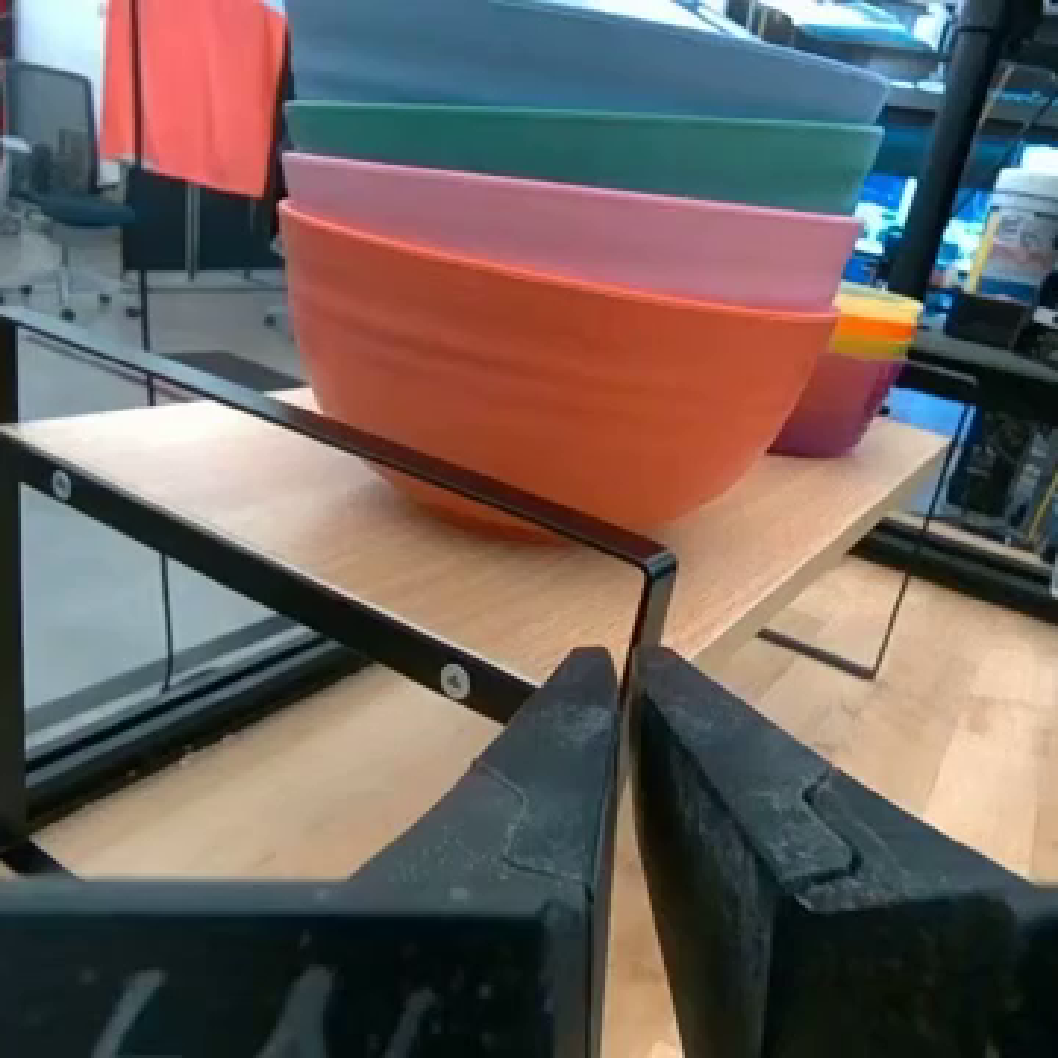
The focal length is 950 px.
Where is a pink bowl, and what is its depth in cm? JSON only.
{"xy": [689, 248], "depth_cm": 18.9}
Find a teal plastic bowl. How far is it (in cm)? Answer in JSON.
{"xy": [727, 160], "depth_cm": 18.6}
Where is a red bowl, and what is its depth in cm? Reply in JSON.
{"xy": [598, 392], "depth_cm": 20.2}
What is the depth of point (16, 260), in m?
4.566
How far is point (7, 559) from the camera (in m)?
0.266
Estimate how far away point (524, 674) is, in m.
0.181
